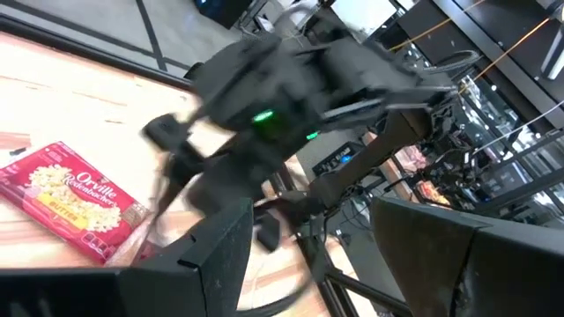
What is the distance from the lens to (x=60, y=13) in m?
1.597

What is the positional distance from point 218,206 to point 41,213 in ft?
0.820

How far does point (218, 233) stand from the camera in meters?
0.076

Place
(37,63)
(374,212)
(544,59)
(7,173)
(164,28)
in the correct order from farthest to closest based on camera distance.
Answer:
(544,59) → (164,28) → (37,63) → (7,173) → (374,212)

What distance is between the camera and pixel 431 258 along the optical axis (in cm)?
6.9

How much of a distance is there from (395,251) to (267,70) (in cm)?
15.5

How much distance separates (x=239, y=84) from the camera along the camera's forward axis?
205 millimetres

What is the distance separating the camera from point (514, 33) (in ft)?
10.421

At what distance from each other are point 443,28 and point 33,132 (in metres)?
4.117

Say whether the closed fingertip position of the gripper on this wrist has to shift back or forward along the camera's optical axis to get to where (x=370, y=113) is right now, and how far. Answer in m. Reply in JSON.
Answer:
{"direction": "forward", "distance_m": 0.155}

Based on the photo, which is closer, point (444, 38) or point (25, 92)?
point (25, 92)

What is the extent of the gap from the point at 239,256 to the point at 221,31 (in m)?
3.441

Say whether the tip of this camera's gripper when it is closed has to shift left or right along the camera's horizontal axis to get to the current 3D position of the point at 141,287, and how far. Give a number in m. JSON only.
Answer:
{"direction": "left", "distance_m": 0.032}

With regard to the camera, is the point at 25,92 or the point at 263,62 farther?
the point at 25,92

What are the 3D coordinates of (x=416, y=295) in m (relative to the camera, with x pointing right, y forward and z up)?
(0.036, 0.077, -0.037)

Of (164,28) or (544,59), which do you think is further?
(544,59)

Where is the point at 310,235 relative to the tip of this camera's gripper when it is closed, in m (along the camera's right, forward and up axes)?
(0.055, 0.604, -0.166)

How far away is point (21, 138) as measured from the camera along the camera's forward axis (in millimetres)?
371

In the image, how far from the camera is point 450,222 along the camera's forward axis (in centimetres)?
6.6

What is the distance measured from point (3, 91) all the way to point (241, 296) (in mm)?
467

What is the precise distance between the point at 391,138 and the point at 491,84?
3.620 metres

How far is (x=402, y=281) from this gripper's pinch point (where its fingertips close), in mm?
39

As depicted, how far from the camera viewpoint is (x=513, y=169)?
2691mm

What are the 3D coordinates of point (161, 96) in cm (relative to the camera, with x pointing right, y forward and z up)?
(-27.0, 62.5, 14.3)

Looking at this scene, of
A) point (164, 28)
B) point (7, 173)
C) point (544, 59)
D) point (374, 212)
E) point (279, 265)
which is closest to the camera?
point (374, 212)

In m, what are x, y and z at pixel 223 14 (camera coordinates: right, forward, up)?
(-0.649, 3.011, 1.562)

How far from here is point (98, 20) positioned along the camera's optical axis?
5.836 ft
